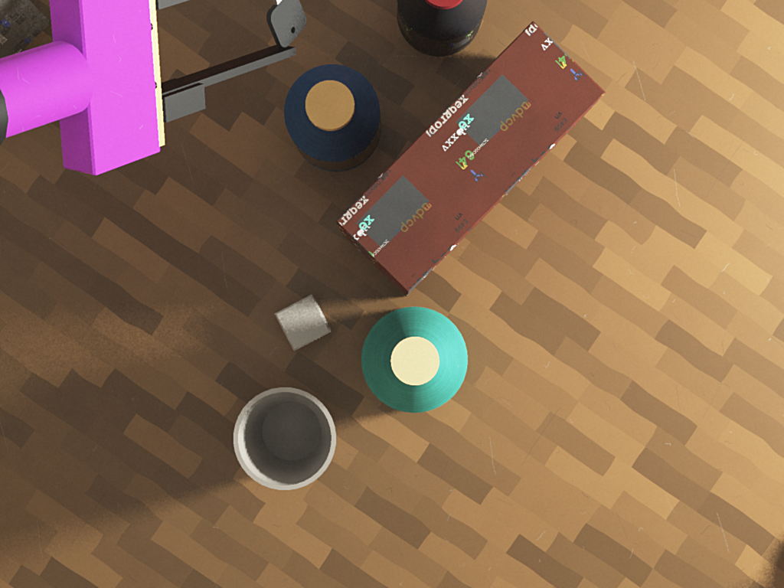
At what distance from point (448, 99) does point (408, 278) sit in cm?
25.4

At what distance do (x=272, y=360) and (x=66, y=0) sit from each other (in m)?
0.41

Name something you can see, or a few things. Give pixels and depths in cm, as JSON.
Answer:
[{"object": "box", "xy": [469, 158], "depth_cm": 142.8}, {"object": "cup", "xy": [284, 438], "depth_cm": 164.1}]

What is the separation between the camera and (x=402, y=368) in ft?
4.91

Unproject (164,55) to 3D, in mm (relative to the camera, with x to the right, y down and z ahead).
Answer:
(-156, -163, 1648)

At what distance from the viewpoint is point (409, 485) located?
1645 millimetres

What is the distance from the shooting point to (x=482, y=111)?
1428 millimetres

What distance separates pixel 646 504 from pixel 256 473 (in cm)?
28.1

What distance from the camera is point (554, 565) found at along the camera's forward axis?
5.394 feet

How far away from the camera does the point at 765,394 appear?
1645mm

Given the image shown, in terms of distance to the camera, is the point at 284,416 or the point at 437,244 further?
the point at 284,416

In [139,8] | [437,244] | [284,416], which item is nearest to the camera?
[139,8]

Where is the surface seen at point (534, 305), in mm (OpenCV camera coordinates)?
(97, 8, 1646)

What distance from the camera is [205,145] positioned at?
1647 mm

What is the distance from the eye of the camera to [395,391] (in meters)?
1.53

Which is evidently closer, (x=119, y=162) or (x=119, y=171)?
(x=119, y=162)

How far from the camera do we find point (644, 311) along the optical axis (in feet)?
5.40

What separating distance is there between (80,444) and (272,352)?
145mm
